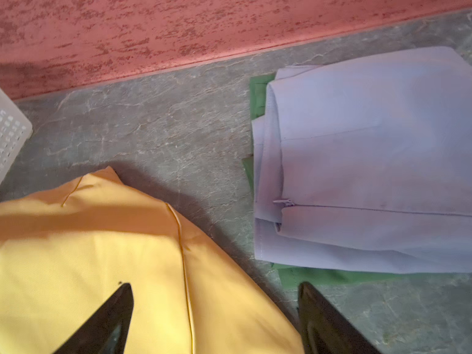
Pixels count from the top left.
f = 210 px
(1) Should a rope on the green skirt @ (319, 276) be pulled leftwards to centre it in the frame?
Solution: yes
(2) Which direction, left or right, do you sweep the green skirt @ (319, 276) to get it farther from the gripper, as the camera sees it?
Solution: right
